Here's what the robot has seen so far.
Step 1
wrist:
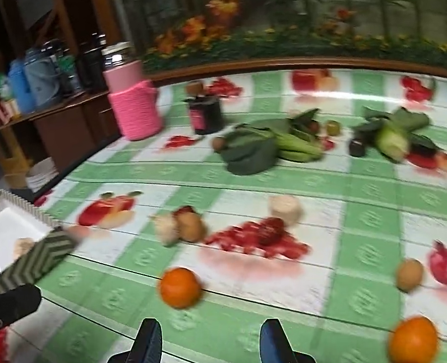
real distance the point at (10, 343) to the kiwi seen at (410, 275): 0.34 meters
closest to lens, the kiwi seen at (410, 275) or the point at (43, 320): The kiwi seen at (410, 275)
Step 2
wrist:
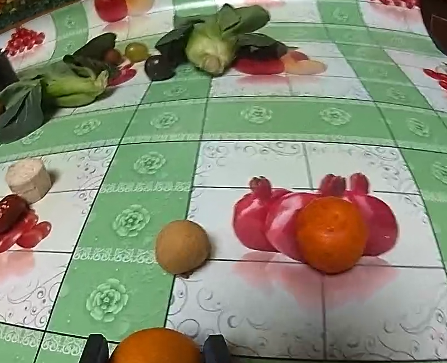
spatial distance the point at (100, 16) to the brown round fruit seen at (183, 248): 0.46 meters
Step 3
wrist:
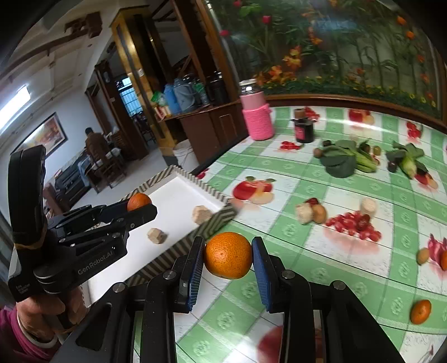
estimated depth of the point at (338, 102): 0.81 meters
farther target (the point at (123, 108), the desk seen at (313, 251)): The point at (123, 108)
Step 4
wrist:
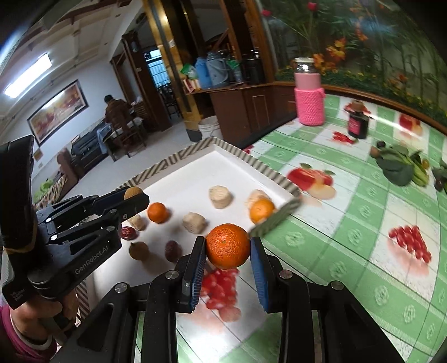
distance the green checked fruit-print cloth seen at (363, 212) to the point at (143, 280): 0.31 meters
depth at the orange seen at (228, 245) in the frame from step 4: 0.11 meters
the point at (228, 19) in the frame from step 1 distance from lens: 1.21 meters
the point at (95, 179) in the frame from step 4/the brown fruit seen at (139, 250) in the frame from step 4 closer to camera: The brown fruit seen at (139, 250) in the frame from step 4
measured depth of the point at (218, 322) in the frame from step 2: 0.13 meters
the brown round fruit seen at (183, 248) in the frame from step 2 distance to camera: 0.14 meters
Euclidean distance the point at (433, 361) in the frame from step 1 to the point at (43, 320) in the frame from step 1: 0.31 meters
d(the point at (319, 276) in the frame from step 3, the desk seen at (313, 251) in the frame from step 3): 0.04 meters
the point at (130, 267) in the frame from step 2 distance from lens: 0.16 meters
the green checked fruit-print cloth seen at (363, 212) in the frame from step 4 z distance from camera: 0.18 meters
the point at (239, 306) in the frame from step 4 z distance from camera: 0.15 meters
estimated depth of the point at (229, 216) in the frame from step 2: 0.18 meters
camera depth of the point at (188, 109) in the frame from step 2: 0.27 meters
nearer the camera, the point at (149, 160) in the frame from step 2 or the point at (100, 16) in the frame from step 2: The point at (149, 160) in the frame from step 2
